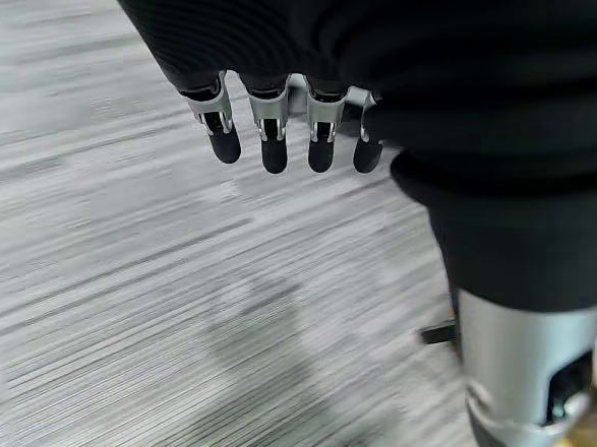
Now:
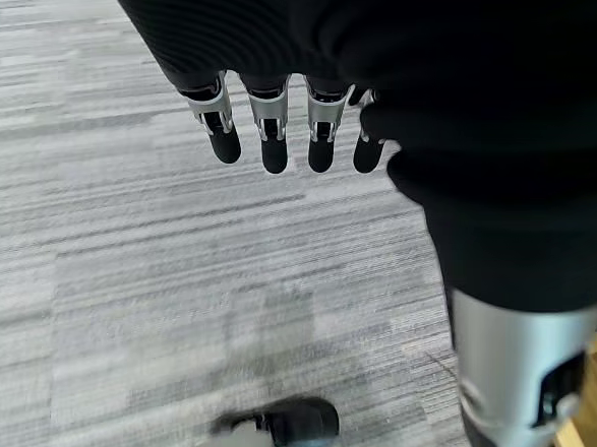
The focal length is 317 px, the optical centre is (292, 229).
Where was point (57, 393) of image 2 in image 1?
out of view
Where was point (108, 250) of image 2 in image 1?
[26, 335]
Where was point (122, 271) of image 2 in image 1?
[47, 356]
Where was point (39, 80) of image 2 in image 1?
out of view
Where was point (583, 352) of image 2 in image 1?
on the gripper
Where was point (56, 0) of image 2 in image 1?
out of view
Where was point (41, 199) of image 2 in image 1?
out of view
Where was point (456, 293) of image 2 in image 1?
on the gripper
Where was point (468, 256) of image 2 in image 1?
on the gripper
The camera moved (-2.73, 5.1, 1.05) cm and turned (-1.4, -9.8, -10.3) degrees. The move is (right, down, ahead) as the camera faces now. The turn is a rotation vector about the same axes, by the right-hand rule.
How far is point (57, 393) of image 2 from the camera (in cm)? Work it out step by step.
In image 1: out of view, so can't triangulate
Estimated depth ≈ 49.3 cm
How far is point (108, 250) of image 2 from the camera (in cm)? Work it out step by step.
In image 1: (26, 335)
Lens distortion: small
With the camera's turn undone = (26, 335) rotated by (1.4, 9.8, 10.3) degrees = (97, 276)
Parallax in y = 276 − 250 = 26 px
Pixels from centre = 276 − 229 = 47 px
Depth = (focal length × move down − pixels from centre × move ahead) / parallax = (317 × 5.1 − 47 × 1.05) / 26 = (1616.7 − 49.35) / 26 = 1567.35 / 26 = 60.3 cm
